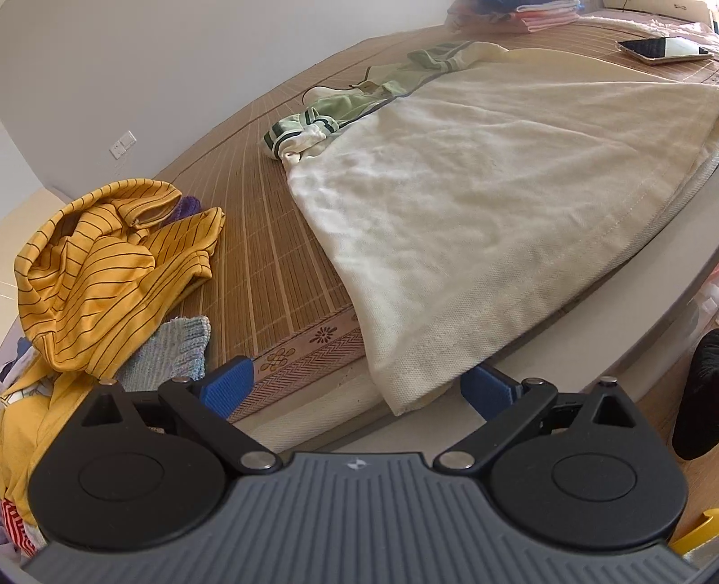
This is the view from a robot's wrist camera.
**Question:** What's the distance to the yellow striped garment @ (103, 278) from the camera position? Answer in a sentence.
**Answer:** The distance between the camera and the yellow striped garment @ (103, 278) comes out to 272 mm.

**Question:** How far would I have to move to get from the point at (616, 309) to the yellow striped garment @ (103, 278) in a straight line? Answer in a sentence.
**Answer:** The point at (616, 309) and the yellow striped garment @ (103, 278) sit about 416 mm from each other.

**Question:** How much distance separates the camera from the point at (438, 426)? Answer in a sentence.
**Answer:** The point at (438, 426) lies at roughly 138 mm from the camera.

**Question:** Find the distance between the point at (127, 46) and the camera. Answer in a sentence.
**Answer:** In camera coordinates, the point at (127, 46) has a depth of 1146 mm.

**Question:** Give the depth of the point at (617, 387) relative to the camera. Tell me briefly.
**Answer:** The scene depth at the point at (617, 387) is 75 mm.

